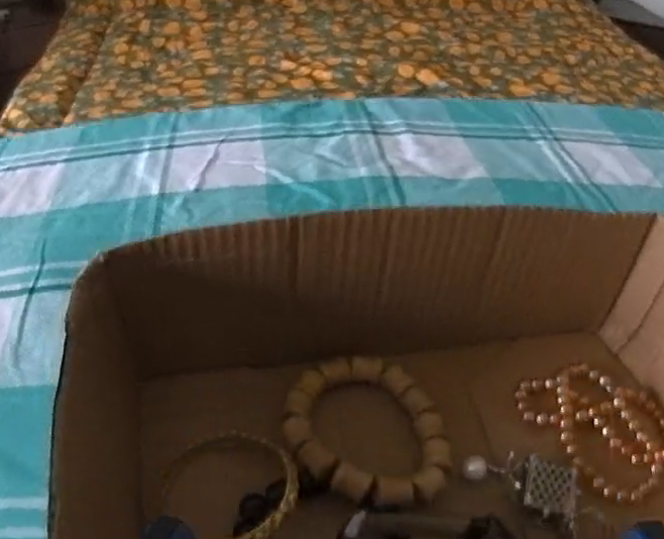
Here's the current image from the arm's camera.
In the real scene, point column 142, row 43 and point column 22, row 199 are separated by 1208 mm, point to point.
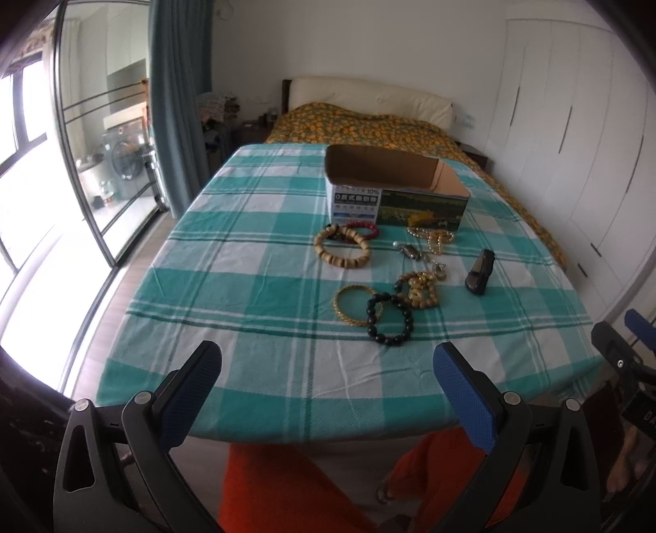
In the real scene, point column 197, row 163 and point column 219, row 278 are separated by 1857 mm, point to point.
